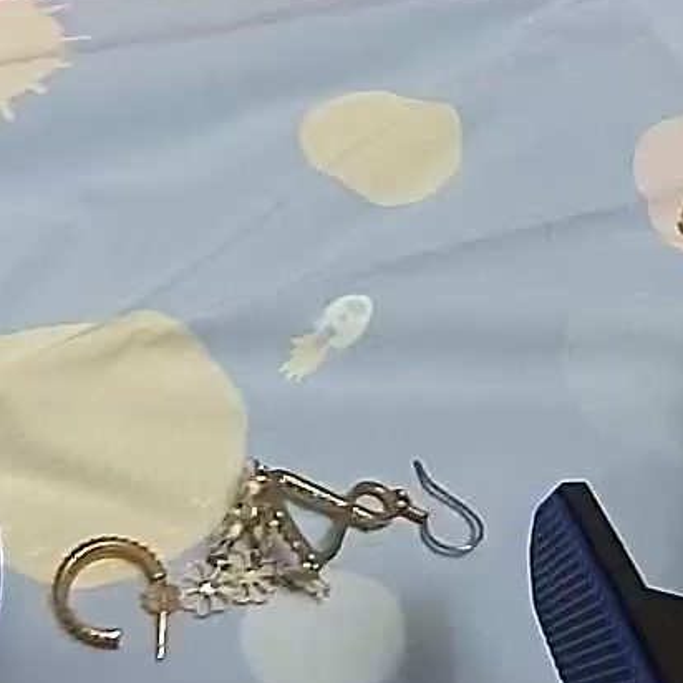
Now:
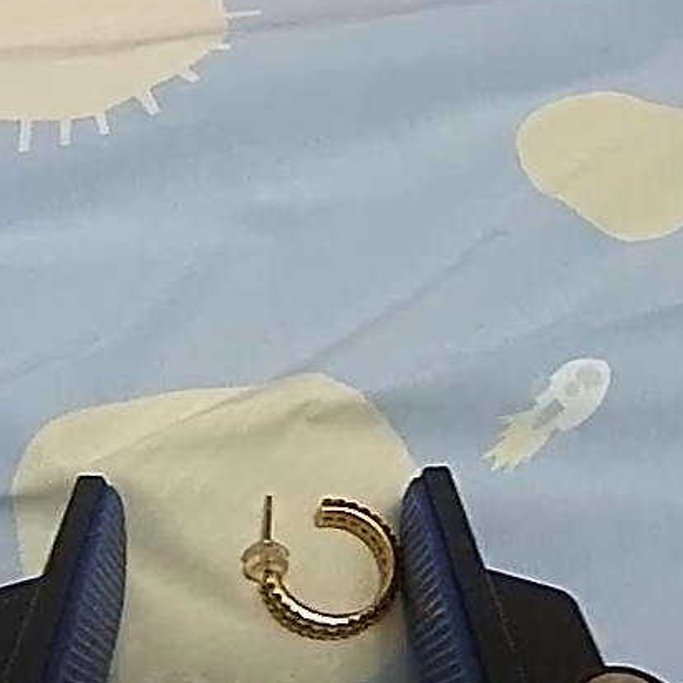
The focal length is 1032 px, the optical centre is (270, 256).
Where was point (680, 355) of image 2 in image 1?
[429, 291]
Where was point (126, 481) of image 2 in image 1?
[5, 399]
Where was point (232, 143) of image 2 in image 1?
[73, 142]
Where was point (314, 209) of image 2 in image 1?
[138, 191]
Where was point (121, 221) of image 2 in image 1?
out of view
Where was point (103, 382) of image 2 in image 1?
out of view
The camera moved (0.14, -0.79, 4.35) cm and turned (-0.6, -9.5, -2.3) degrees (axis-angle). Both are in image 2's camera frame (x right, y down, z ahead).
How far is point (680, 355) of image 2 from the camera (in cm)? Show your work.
Same point in image 1: (429, 291)
Lens distortion: too large to triangulate
Estimated depth ≈ 14.0 cm
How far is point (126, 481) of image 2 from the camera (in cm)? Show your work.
Same point in image 1: (5, 399)
Lens distortion: too large to triangulate
Estimated depth ≈ 13.0 cm
